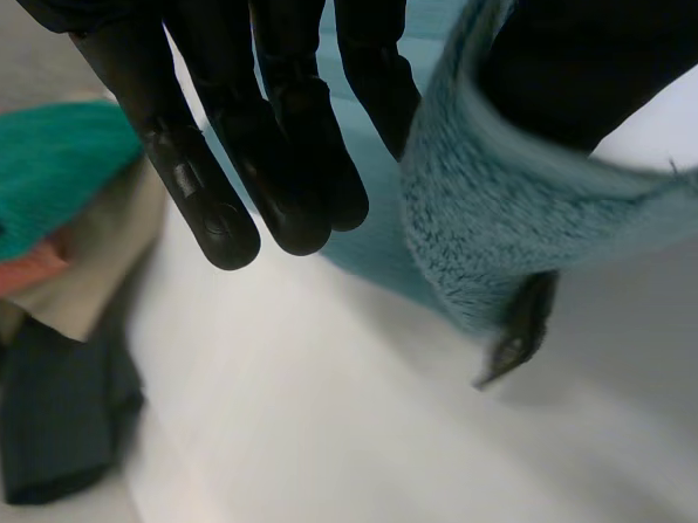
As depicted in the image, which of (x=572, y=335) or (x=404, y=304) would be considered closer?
(x=572, y=335)

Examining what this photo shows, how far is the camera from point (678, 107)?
6.40 inches

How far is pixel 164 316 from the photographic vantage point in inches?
14.26

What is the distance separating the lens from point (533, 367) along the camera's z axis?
175 mm

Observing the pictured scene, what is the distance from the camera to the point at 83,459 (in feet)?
1.055

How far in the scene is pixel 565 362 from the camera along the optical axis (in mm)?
169

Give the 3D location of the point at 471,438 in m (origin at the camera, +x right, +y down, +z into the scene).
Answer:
(0.048, 0.070, 0.181)

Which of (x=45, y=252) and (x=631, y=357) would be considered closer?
(x=631, y=357)

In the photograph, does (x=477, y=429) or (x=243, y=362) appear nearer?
(x=477, y=429)

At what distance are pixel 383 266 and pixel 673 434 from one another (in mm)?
132

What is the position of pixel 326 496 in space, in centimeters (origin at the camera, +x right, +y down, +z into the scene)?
(-1.1, 11.5, 22.3)

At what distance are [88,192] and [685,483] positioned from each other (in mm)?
367

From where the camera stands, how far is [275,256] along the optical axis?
283 mm

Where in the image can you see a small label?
(517,328)

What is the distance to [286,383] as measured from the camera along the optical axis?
0.840ft

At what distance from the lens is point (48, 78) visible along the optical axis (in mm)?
617

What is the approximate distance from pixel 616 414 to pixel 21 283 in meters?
0.361

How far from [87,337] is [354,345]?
0.249 meters
